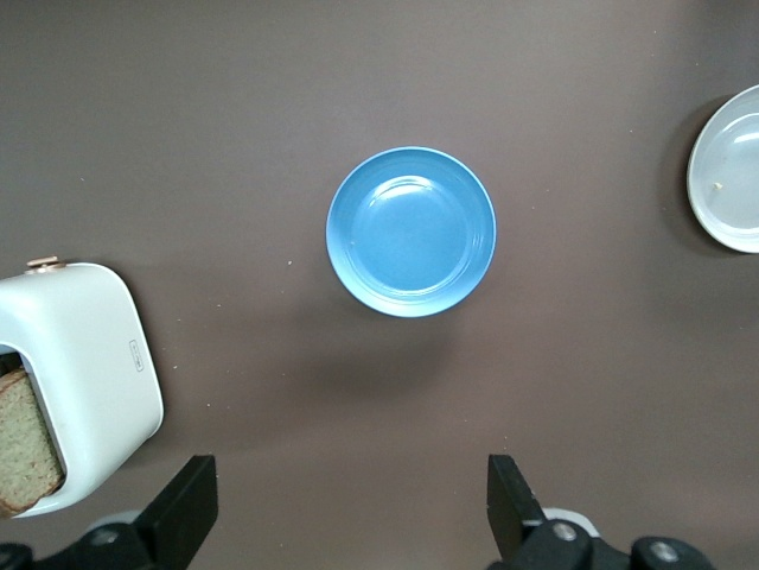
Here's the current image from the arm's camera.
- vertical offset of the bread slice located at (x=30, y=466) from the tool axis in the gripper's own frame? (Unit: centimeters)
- down: 11.3 centimeters
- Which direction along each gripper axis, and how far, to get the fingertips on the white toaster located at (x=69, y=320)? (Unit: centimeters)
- left: 29.2 centimeters; up: 0.9 centimeters; forward: 27.4 centimeters
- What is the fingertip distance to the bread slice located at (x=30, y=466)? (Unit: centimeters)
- approx. 39.3 centimeters
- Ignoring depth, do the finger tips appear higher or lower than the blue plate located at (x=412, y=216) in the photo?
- lower
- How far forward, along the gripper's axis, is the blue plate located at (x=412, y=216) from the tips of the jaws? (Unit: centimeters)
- approx. 39.9 centimeters
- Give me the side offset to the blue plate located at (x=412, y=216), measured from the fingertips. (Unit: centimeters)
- right: 4.4 centimeters
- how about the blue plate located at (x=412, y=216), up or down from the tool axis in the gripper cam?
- up
